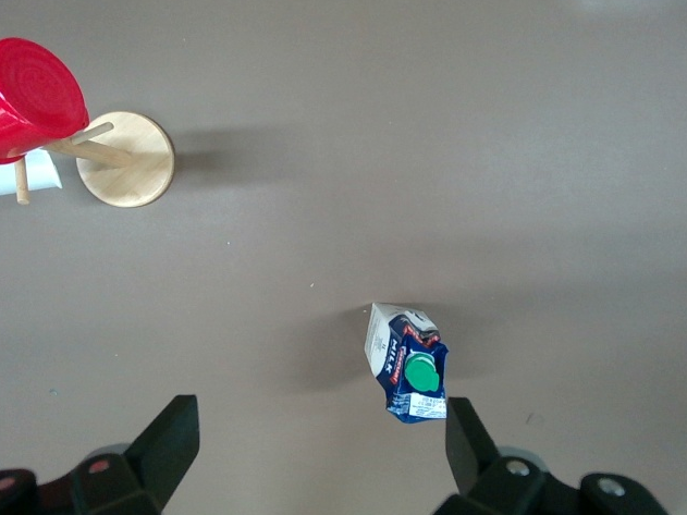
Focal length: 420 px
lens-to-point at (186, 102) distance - 56 centimeters
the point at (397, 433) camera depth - 62 centimeters
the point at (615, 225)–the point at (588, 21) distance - 28 centimeters
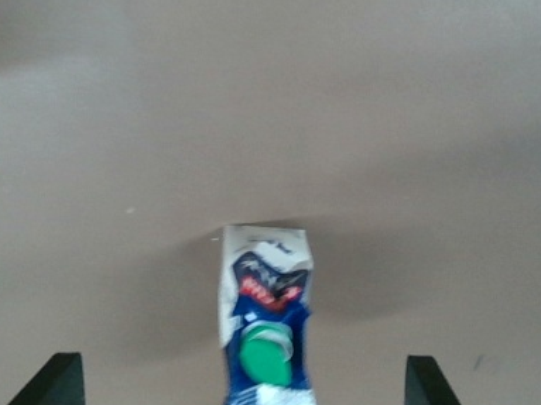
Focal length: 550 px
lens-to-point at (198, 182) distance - 51 centimeters
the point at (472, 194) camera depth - 52 centimeters
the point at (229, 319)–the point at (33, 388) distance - 24 centimeters
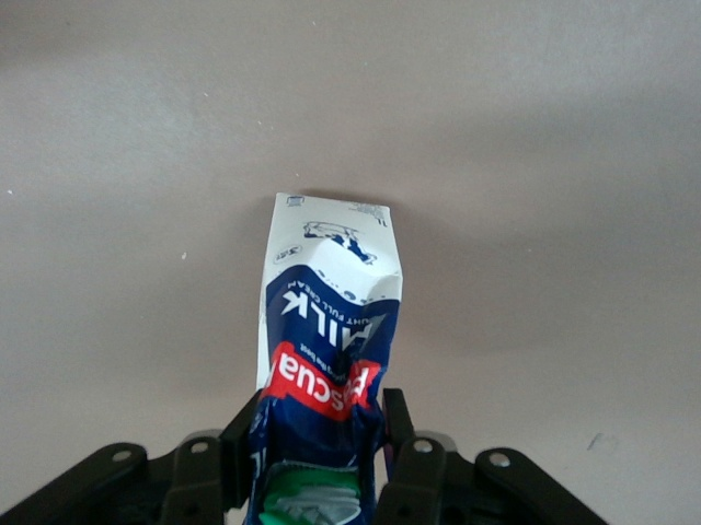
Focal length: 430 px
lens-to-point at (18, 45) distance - 27 centimeters
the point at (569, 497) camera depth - 10 centimeters
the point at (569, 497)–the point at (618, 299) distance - 29 centimeters
